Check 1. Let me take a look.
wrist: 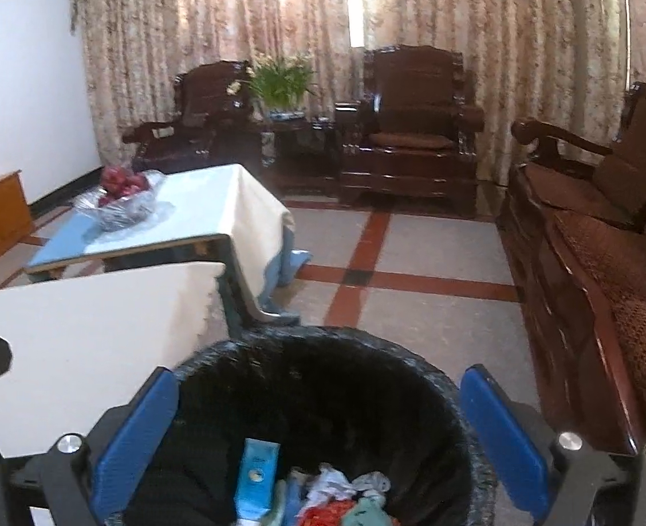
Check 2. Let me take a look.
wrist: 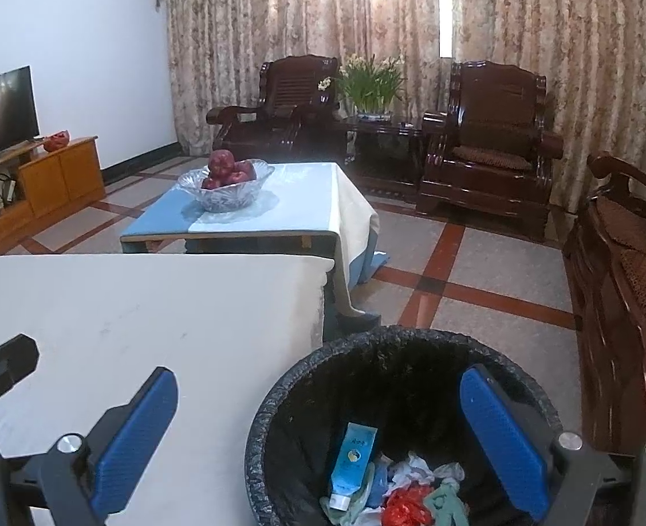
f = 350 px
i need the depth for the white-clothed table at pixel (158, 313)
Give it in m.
0.54

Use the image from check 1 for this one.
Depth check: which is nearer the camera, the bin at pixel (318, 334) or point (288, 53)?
bin at pixel (318, 334)

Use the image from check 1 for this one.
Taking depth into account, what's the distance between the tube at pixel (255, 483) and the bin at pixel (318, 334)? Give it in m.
0.22

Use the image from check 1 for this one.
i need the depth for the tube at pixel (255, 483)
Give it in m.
0.38

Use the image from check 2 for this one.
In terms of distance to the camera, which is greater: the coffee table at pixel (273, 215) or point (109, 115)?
point (109, 115)

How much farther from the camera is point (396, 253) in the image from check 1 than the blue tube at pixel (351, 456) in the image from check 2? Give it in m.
1.14

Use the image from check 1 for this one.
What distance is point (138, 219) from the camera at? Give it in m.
0.80

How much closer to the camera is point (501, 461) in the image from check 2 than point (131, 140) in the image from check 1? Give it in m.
2.18

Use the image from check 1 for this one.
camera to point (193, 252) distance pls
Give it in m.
0.74

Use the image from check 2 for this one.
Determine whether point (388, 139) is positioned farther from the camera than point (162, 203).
yes

